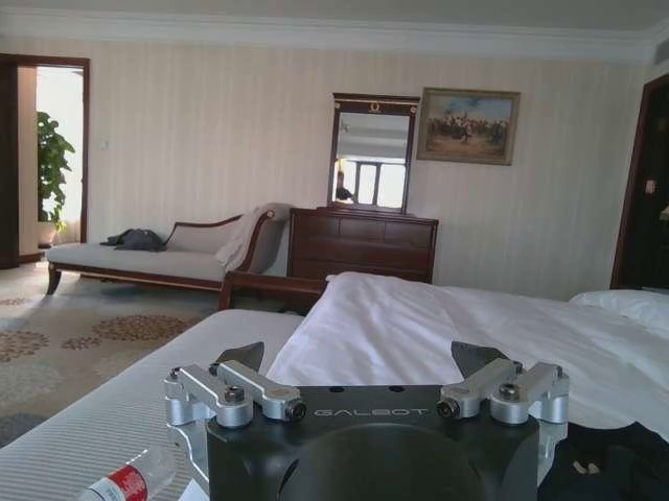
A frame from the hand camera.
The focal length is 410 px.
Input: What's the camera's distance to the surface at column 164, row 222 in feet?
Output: About 12.7 ft
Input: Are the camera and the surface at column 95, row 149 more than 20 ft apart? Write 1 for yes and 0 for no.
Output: 0
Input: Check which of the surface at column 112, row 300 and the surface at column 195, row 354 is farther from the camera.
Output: The surface at column 112, row 300
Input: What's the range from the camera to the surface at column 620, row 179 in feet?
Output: About 11.2 ft
